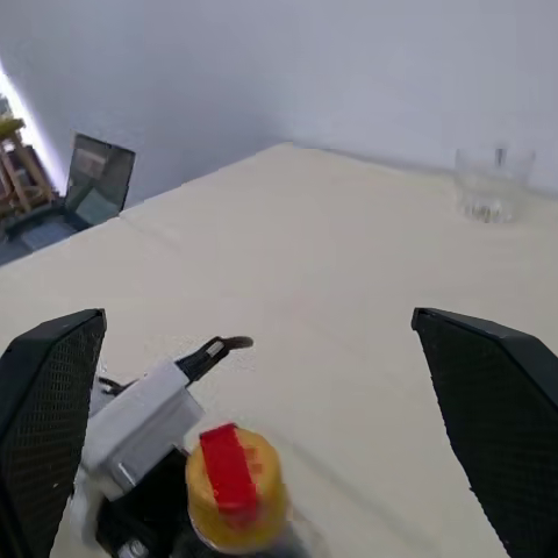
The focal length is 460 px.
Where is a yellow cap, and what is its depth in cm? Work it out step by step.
Location: (224, 516)
Opposite edges: (188, 492), (282, 483)
Size in pixels = sqrt((282 - 188)^2 + (492 - 483)^2) = 94 px
True size: about 3.6 cm
Distance from the camera = focal length * true size / size in pixels = 460 * 3.6 / 94 = 17.6 cm
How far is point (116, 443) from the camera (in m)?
0.182
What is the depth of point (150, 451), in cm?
19.0
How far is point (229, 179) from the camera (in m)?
0.849
